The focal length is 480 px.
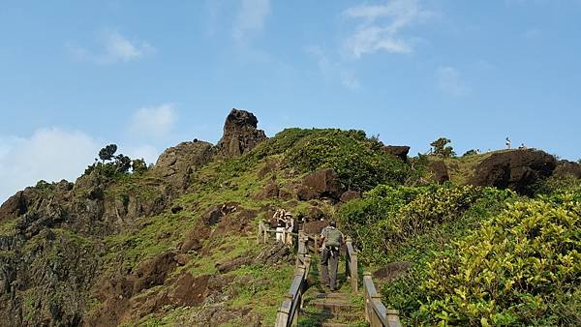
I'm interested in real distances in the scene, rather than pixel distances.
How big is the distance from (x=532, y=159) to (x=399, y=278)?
23.9 m

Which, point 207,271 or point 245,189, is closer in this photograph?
point 207,271

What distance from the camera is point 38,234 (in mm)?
31141

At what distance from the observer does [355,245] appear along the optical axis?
62.8ft

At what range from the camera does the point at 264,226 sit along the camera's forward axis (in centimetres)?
2125

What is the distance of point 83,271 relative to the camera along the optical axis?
3020 cm

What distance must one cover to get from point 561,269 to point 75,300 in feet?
89.6

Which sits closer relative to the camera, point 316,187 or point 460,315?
point 460,315

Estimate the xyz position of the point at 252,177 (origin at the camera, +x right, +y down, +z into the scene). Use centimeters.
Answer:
(-292, 107, 3675)

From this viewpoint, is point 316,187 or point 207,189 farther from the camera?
point 207,189

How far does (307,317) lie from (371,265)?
6.90 meters

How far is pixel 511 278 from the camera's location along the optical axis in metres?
7.44

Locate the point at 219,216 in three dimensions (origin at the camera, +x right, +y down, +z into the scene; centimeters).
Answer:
(-406, 301, 2748)

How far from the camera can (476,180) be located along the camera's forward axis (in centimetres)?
2942

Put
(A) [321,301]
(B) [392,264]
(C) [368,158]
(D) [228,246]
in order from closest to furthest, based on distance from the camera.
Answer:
1. (A) [321,301]
2. (B) [392,264]
3. (D) [228,246]
4. (C) [368,158]

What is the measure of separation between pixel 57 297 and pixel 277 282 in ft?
62.4

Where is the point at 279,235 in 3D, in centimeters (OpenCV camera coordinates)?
(-46, 297, 1988)

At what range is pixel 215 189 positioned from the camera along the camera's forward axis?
124 ft

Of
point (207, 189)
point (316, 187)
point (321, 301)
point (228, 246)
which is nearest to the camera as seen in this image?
point (321, 301)

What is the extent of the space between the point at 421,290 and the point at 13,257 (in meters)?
27.7

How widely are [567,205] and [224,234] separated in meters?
18.0

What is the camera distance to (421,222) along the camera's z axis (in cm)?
1703

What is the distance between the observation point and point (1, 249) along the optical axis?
96.6 feet
